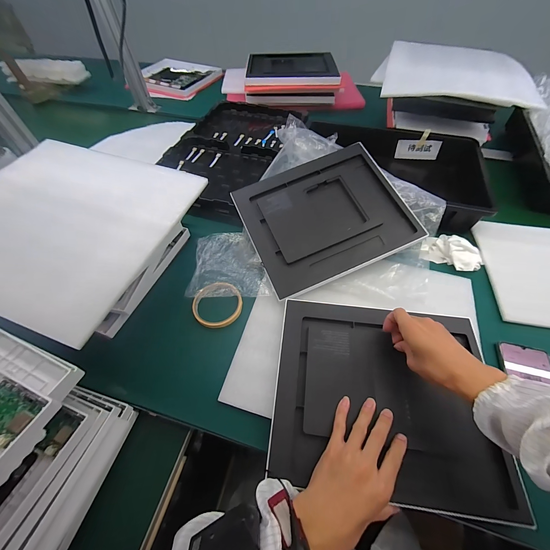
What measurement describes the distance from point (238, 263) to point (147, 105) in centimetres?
77.4

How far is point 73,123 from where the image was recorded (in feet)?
3.529

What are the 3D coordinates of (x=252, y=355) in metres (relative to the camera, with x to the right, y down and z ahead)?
(-0.037, 0.129, 0.408)

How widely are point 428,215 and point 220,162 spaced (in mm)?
510

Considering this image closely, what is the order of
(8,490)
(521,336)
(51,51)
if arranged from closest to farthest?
(8,490)
(521,336)
(51,51)

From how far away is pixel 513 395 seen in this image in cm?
24.4

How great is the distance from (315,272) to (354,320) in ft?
0.355

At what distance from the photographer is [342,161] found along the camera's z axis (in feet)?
1.729

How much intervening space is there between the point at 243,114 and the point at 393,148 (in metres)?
0.478

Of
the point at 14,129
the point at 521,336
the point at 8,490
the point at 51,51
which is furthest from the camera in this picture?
the point at 51,51

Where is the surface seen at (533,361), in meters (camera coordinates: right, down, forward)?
(0.400, 0.135, 0.393)

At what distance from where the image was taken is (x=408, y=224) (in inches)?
18.61

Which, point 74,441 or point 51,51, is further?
point 51,51

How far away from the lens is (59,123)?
40.77 inches

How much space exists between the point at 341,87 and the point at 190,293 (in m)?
0.819

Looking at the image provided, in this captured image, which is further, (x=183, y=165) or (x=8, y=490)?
(x=183, y=165)

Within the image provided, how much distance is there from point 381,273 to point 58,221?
63.9 cm

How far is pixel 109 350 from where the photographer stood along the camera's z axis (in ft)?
1.364

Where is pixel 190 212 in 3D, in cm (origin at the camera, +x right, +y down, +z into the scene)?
(-18.2, -13.6, 54.9)

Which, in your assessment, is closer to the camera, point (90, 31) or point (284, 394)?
point (284, 394)

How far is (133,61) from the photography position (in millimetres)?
800

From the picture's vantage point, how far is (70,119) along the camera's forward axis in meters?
1.061

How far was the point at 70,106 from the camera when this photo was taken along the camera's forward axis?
104.0 cm
